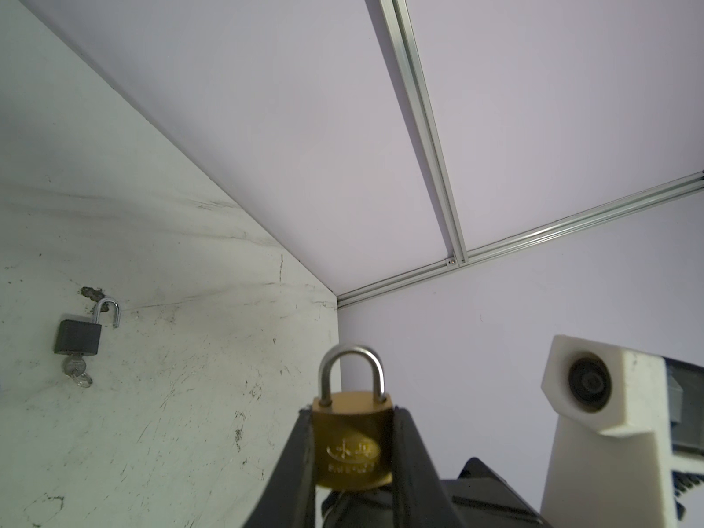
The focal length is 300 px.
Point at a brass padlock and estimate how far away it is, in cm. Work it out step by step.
Position in the image: (350, 416)
Endpoints: (312, 417), (392, 417)
Span in pixels = 392 - 312 = 80 px
Actual span ~ 2.4 cm
Depth = focal length * actual span / span in pixels = 300 * 2.4 / 80 = 9.0 cm
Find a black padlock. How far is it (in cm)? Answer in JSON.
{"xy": [77, 339], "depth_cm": 28.3}
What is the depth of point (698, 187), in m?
0.679
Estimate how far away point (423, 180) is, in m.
0.626
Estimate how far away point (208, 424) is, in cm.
39.3
